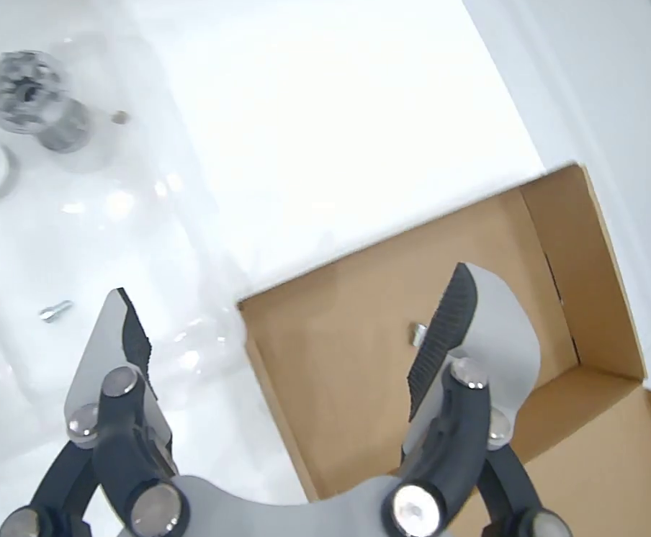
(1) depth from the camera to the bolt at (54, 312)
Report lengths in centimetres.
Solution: It's about 25.2 centimetres away.
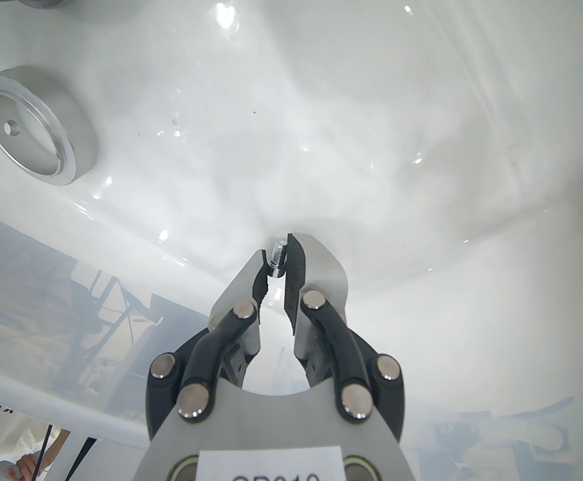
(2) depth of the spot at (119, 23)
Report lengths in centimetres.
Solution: It's about 7.7 centimetres away.
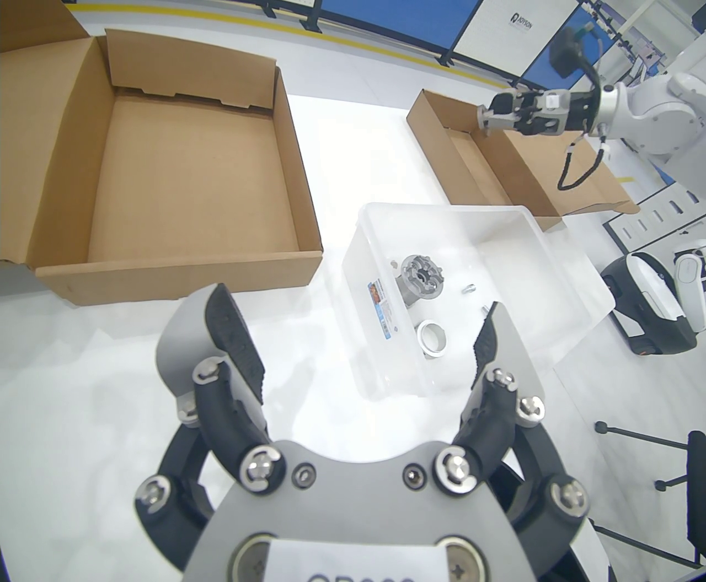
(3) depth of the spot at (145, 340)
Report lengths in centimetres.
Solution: It's about 23.7 centimetres away.
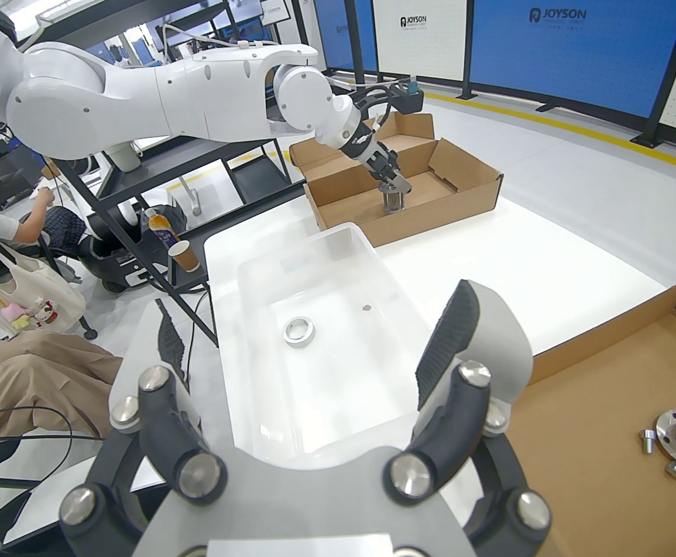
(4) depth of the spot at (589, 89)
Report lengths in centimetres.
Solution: It's about 161.2 centimetres away.
